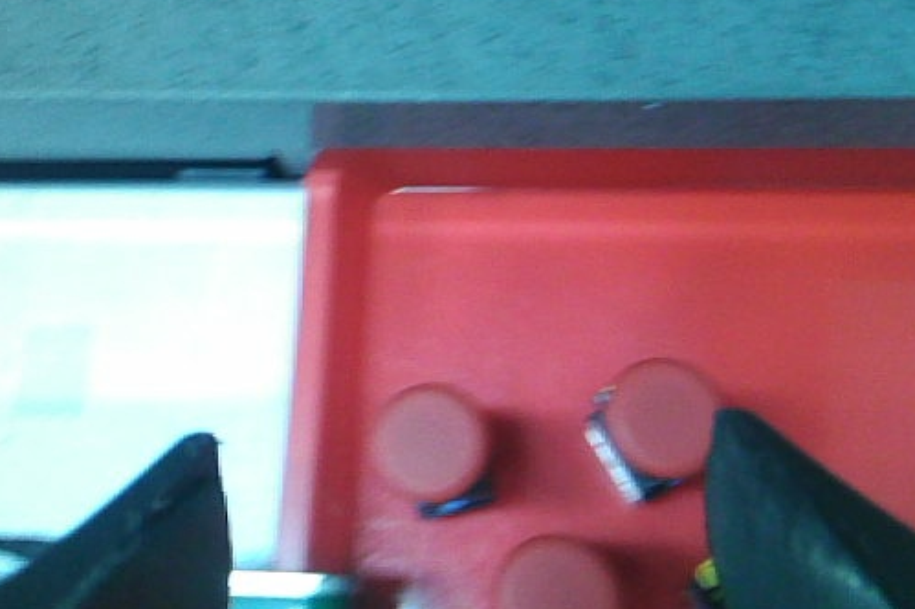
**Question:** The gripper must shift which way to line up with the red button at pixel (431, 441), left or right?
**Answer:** left

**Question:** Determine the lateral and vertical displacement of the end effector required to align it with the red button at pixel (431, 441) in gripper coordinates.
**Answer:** left 1.2 cm, down 8.8 cm

